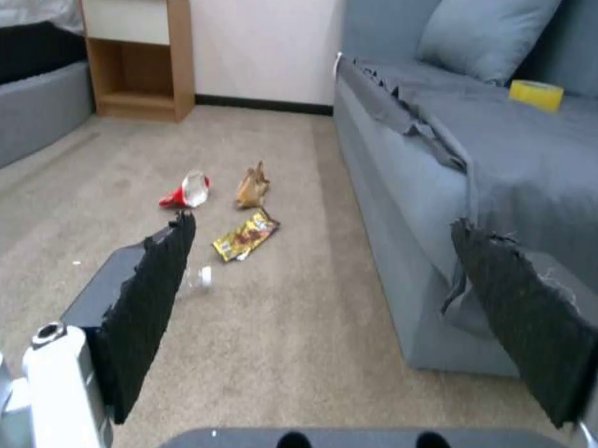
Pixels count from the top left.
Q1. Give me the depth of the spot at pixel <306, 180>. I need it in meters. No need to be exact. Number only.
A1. 1.18

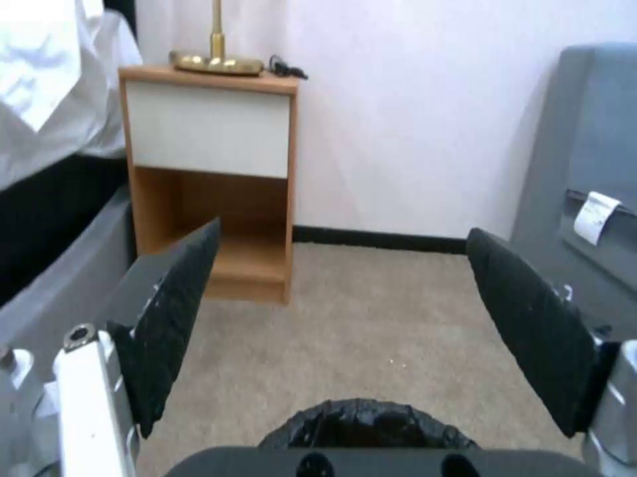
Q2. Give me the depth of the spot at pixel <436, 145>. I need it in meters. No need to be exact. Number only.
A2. 1.12

